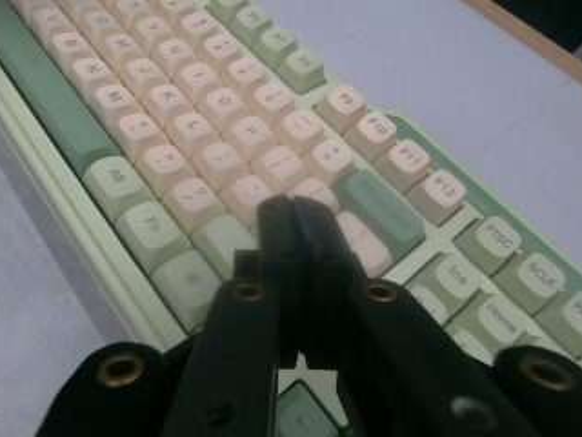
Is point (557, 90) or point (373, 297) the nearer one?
point (373, 297)

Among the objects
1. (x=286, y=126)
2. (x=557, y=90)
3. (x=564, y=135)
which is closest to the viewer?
(x=286, y=126)

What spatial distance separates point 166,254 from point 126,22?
12.6 centimetres

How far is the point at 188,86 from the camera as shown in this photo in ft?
0.549

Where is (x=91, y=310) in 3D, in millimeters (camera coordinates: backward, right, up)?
(-134, -71, -33)

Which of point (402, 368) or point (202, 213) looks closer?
point (402, 368)

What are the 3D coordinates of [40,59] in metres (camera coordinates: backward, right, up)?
(-0.154, -0.104, 0.066)

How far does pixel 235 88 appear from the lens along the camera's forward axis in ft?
0.569

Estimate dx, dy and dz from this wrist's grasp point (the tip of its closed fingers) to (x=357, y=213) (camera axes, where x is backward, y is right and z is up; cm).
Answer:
(-4.1, 2.6, 1.0)

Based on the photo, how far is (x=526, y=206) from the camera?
233mm

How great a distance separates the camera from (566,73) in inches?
13.54

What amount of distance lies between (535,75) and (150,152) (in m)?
0.312

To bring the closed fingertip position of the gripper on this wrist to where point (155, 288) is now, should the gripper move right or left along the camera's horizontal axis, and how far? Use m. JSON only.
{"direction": "left", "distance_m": 0.043}

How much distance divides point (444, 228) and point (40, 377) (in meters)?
0.155

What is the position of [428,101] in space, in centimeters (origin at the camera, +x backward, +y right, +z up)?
(-26.4, 8.8, 7.6)

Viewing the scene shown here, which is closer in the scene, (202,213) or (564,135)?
(202,213)

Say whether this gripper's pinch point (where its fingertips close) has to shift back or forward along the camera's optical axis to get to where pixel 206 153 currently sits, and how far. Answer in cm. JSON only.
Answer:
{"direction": "forward", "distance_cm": 3.6}

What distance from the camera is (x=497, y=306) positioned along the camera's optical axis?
0.459 ft

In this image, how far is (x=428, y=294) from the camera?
13.9 cm

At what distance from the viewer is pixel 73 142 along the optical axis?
137mm

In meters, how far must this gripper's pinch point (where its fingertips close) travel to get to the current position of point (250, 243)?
0.024

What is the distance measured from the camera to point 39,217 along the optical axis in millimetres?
147

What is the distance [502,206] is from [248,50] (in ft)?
0.450

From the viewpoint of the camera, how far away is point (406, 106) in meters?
0.254

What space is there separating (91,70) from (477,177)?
17.3cm

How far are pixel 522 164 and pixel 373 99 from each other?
0.326 ft

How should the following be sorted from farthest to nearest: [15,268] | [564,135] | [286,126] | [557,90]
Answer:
[557,90]
[564,135]
[286,126]
[15,268]
